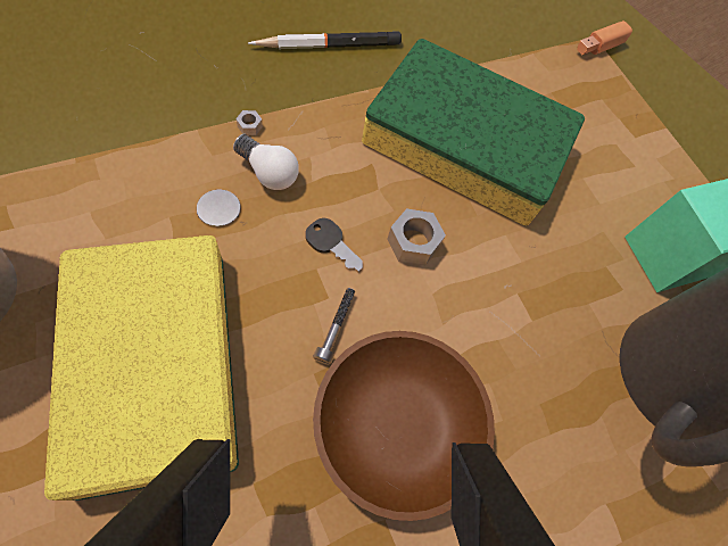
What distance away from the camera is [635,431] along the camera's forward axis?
0.809 feet

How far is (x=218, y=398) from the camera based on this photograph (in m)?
0.207

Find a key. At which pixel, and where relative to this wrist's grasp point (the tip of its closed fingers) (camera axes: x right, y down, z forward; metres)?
(331,242), offset (-0.010, -0.080, 0.113)

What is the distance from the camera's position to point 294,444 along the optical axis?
227 mm

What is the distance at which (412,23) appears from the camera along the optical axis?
1.161 ft

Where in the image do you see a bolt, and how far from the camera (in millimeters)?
(333,331), 243 millimeters

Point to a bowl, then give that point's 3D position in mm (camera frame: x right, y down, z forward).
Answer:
[398,422], at (16, 69, 232)

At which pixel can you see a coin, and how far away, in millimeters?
(218, 208), 271 millimeters

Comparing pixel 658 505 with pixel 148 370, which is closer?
pixel 148 370

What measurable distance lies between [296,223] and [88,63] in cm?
17.0

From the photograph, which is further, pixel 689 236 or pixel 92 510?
pixel 689 236

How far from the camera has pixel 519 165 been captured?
27.3cm

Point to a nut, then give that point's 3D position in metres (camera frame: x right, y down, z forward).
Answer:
(420,225), at (0.031, -0.026, 0.275)

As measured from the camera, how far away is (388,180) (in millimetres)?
293

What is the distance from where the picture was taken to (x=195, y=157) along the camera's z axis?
28.5cm

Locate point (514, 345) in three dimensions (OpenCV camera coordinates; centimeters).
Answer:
(7.8, 3.7, 25.9)

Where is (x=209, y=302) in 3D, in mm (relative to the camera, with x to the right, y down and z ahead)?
(-69, 13, 224)

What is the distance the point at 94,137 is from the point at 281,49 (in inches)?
5.08

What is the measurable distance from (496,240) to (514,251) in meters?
0.012

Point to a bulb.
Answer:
(269,162)

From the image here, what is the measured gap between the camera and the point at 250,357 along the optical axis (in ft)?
0.790

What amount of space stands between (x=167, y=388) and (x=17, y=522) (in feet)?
0.262

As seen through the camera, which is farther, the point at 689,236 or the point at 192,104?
the point at 192,104
